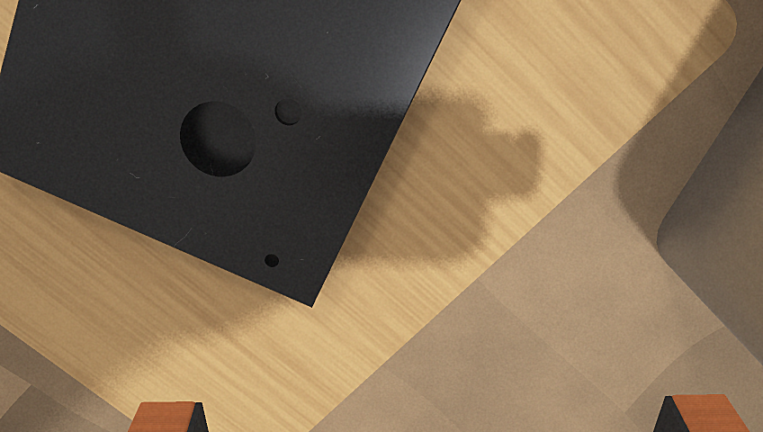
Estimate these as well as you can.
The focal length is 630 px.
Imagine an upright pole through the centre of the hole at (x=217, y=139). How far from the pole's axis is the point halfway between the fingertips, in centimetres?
7.4 centimeters.
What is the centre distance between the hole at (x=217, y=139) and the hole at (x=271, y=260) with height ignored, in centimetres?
4.7 centimeters.
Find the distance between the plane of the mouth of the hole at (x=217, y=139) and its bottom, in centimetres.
1.1 centimeters.
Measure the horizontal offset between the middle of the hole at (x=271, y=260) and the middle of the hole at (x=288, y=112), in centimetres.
5.4 centimeters.
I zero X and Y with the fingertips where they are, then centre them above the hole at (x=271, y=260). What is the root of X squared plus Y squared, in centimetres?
5.7 centimeters.
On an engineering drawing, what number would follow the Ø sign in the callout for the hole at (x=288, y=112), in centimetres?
0.9 centimeters.
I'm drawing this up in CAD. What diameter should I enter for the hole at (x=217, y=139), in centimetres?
2.6 centimeters.
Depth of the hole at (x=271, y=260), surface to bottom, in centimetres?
0.5 centimeters.
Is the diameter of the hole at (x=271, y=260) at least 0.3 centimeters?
Yes.
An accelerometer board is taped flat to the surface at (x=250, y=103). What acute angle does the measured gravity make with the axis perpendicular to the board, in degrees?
0 deg.
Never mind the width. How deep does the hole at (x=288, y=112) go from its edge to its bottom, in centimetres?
0.3 centimeters.
